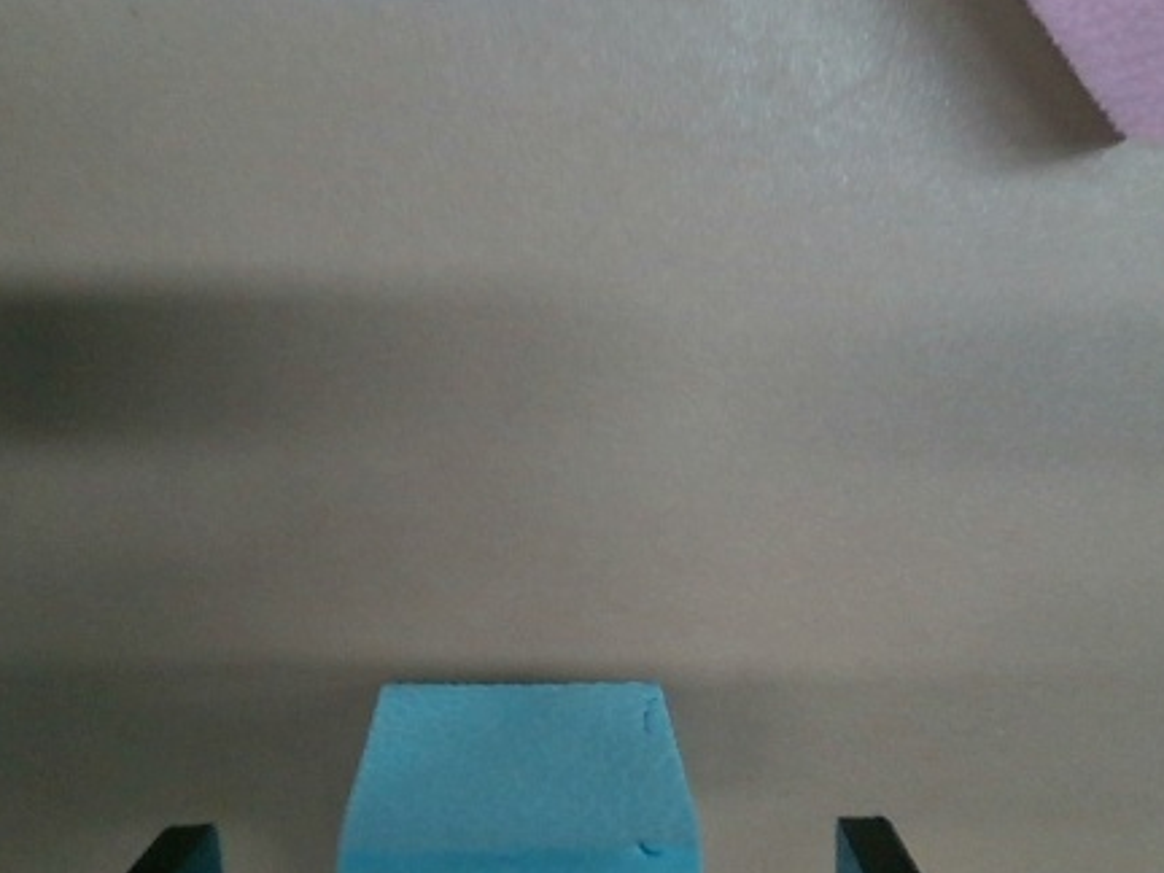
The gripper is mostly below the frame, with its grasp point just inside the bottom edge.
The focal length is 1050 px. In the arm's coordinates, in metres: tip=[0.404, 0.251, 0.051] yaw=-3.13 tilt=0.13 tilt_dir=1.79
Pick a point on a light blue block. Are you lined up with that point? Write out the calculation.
Light blue block: at (521, 866)
Where the gripper would land: (533, 833)
Offset right in the image: about -0.001 m
Offset up in the image: about 0.000 m
Image right, in the arm's axes = (cos(yaw), sin(yaw)) = (cos(-3.13), sin(-3.13)) = (-1.000, -0.012)
Image up, in the arm's axes = (-sin(yaw), cos(yaw)) = (0.012, -1.000)
Move = offset right * image right + offset up * image up = -0.001 * (-1.000, -0.012) + 0.000 * (0.012, -1.000) = (0.001, 0.000) m
Target = tip + move = (0.404, 0.251) + (0.001, 0.000) = (0.405, 0.251) m
Distance to move = sqrt(0.001^2 + 0.000^2) = 0.001 m
Lined up (within 0.02 m)? 0.001 < 0.02, so yes
